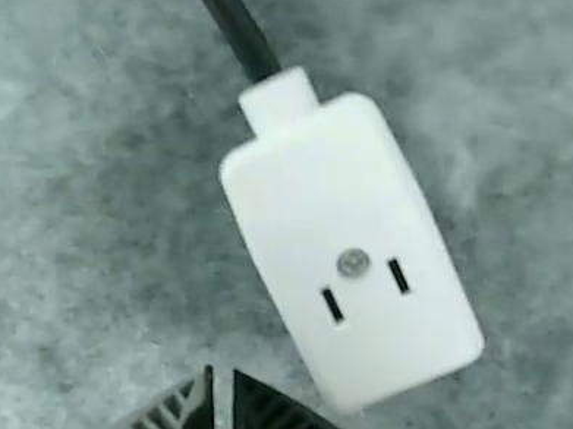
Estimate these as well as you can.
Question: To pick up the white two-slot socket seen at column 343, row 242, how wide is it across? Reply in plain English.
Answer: Maybe 2.9 centimeters.

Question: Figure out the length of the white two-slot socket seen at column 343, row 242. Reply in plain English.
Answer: Around 5.6 centimeters, longest side.

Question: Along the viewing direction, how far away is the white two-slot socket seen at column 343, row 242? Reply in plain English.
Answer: Roughly 10.8 centimeters.

